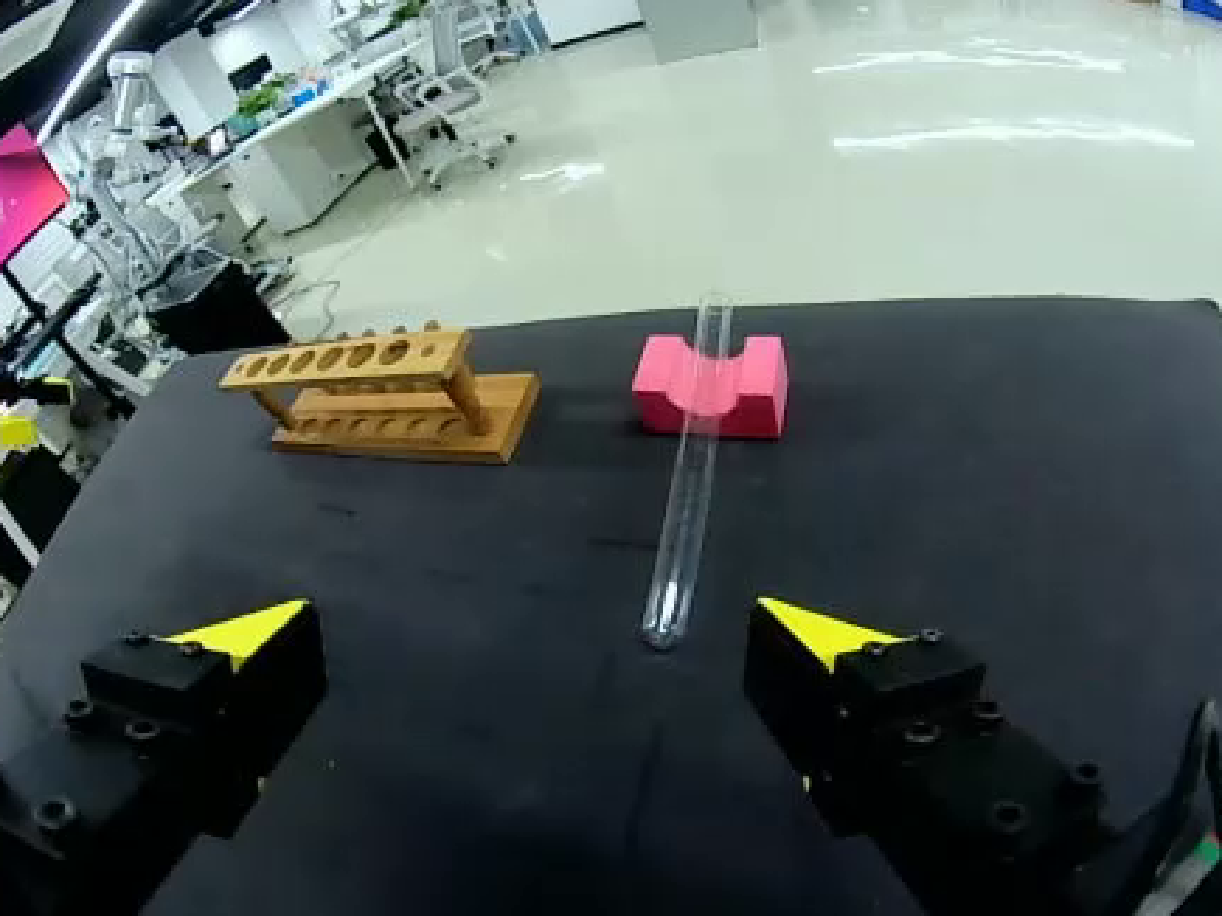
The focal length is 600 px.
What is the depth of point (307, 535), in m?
0.394
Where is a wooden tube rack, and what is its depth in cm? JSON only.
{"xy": [397, 366], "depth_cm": 33.9}
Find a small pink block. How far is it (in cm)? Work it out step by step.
Position in the image: (740, 400)
Opposite edges: (633, 384), (785, 388)
Apparent span = √((785 - 633)² + (388 - 384)²) = 152 px
Real span ≈ 8.2 cm
Distance = focal length × real span / apparent span = 600 × 8.2 / 152 = 32.4 cm
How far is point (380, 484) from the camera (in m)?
0.401
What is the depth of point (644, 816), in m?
0.201
